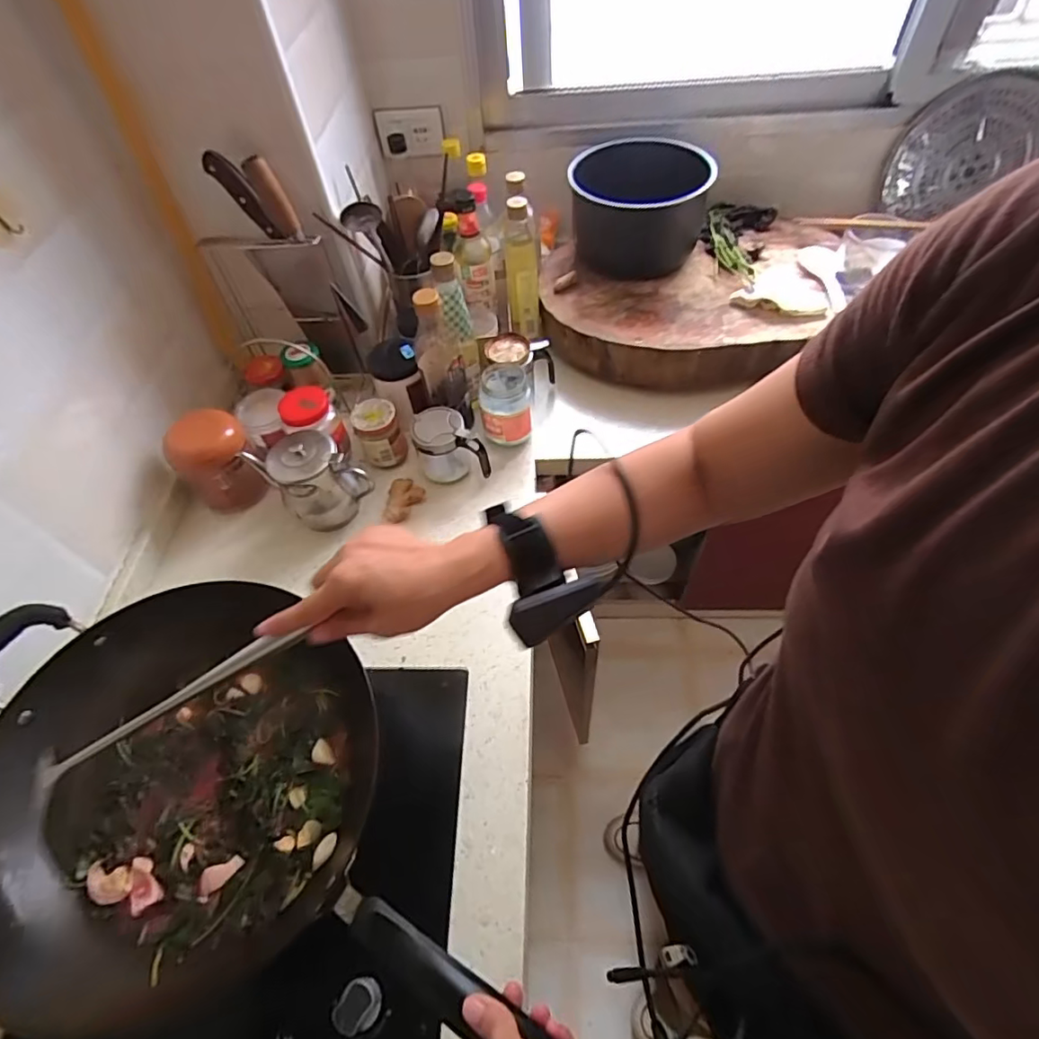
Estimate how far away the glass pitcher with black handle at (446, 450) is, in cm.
84.5
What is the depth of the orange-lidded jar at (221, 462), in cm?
82.4
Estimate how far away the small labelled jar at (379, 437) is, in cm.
86.6
